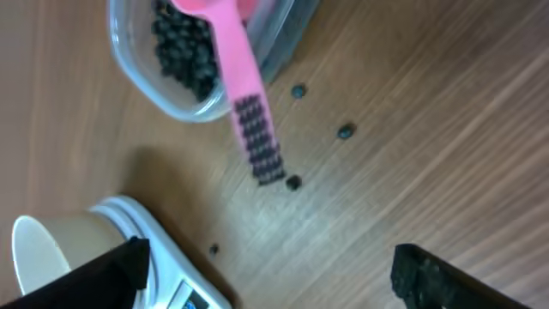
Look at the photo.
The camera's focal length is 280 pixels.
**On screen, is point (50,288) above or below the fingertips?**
below

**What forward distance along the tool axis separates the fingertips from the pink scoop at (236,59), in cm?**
6.0 cm

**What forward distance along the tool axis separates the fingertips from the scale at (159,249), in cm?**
15.5 cm

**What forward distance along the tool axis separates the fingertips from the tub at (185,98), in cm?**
10.5 cm

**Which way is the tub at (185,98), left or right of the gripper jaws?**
left

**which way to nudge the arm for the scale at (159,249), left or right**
left

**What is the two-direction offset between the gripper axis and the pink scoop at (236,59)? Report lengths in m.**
0.016 m left and 0.058 m up

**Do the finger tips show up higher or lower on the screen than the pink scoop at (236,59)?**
lower

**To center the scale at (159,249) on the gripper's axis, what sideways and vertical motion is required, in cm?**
12.2 cm left and 14.5 cm down

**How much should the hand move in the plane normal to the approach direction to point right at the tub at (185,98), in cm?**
5.6 cm left and 3.0 cm up

